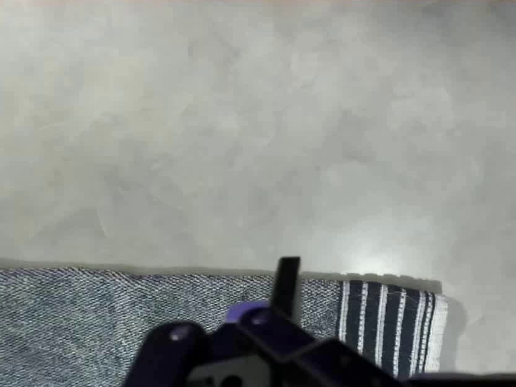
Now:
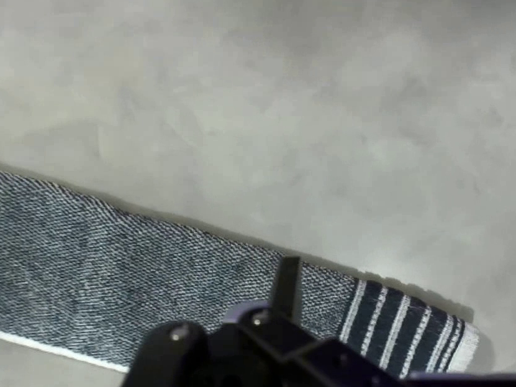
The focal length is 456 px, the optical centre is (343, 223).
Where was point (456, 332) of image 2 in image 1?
[429, 304]
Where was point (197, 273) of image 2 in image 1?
[211, 310]
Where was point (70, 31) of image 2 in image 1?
[51, 141]
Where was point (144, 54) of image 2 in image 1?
[119, 144]
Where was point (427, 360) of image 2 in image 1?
[412, 331]
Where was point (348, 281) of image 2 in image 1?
[334, 285]
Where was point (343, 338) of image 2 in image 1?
[342, 331]
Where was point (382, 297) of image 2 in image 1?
[364, 291]
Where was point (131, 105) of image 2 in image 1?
[120, 189]
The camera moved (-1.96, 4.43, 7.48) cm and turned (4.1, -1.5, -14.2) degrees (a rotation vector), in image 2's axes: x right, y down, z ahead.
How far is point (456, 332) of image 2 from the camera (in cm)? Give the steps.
Same point in image 1: (429, 304)
Lens distortion: small
Corrected for the turn = (429, 304) rotated by (-4.1, 1.5, 14.2) degrees = (416, 359)
Disparity in x = 416 - 456 = -40 px
Pixels from centre = 416 - 343 = 73 px
Depth = (focal length * move right - pixels from centre * move ahead) / disparity = (456 * (-1.96) - 73 * 7.48) / (-40) = (-893.76 - 546.04) / (-40) = -1439.8 / (-40) = 36.0 cm
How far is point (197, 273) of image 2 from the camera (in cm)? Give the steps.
Same point in image 1: (211, 310)
Lens distortion: small
Corrected for the turn = (211, 310) rotated by (-4.1, 1.5, 14.2) degrees = (201, 309)
Disparity in y = 309 - 273 = 36 px
Pixels from centre = 309 - 223 = 86 px
Depth = (focal length * move down - pixels from centre * move ahead) / disparity = (456 * 4.43 - 86 * 7.48) / 36 = (2020.08 - 643.28) / 36 = 1376.8 / 36 = 38.2 cm
